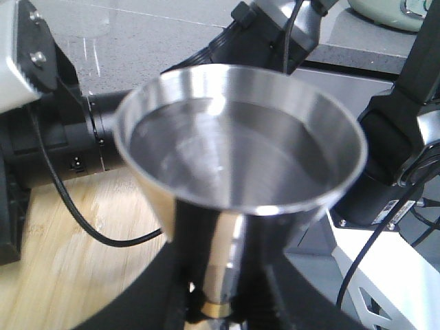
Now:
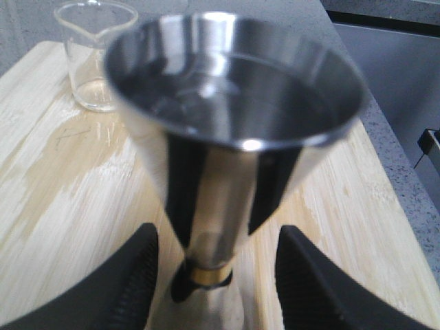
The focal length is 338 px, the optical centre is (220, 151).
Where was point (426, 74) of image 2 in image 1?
hidden
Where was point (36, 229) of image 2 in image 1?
out of view
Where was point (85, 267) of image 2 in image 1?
out of view
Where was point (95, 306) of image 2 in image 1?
on the gripper
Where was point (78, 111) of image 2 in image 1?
out of view
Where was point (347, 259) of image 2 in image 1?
out of view
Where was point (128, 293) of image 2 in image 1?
on the gripper
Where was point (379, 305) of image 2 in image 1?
on the gripper
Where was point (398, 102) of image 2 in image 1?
hidden
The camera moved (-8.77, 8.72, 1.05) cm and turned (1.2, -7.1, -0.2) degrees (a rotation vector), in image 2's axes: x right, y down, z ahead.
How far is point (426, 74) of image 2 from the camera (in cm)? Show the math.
Match in image 1: hidden, so can't triangulate
Depth ~ 76.4 cm
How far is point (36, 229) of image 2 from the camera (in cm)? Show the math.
Match in image 1: out of view, so can't triangulate
Depth ~ 16.1 cm
